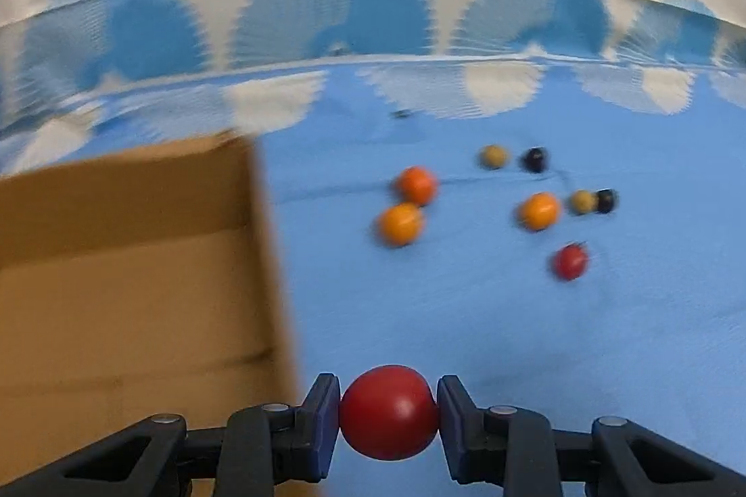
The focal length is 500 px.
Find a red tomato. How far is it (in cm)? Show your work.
Position in the image: (387, 409)
Endpoints: (388, 366), (388, 460)
Span in pixels = 460 - 366 = 94 px
Actual span ≈ 2.7 cm
Depth = focal length · actual span / span in pixels = 500 · 2.7 / 94 = 14.4 cm
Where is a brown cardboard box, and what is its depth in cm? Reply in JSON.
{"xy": [83, 299], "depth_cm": 37.0}
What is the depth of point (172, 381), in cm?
34.0
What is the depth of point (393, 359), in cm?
39.8
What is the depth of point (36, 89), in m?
0.496
